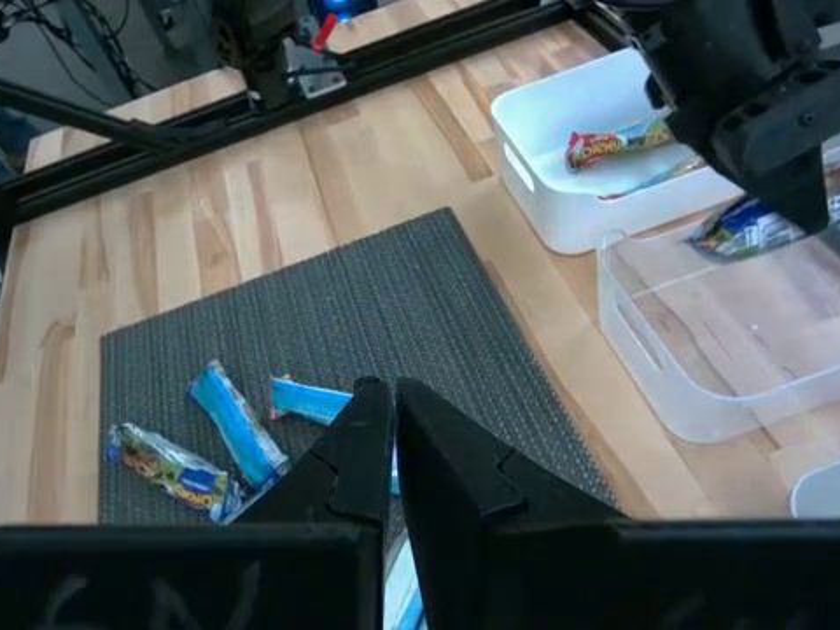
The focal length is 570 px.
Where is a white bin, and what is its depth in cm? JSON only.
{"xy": [590, 98], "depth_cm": 50.1}
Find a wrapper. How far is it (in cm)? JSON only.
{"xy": [594, 147], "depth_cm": 49.9}
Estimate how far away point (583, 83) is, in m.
0.491
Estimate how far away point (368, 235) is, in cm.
54.3
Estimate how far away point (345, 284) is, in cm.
51.5
